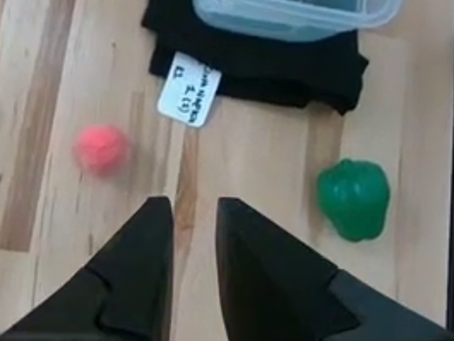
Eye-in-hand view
(1) To stack the green pepper at (x=353, y=197) on top of the white tag at (x=192, y=93), which way across the picture must the green pepper at (x=353, y=197) be moved, right or left?
Solution: Left
(2) If this photo were flipped upside down, would the white tag at (x=192, y=93) appear below the green pepper at (x=353, y=197)?
Solution: Yes
(3) Suppose a light puff of air blows the green pepper at (x=353, y=197) slightly toward the camera's right. Do the green pepper at (x=353, y=197) and the white tag at (x=192, y=93) end up further apart or closer together?
Solution: Further apart
